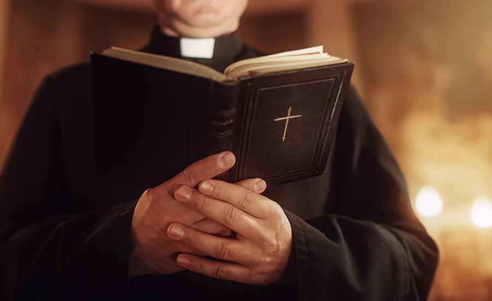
distance from camera to the dark leather book cover	81 cm
the dark leather book cover estimated length	24 cm
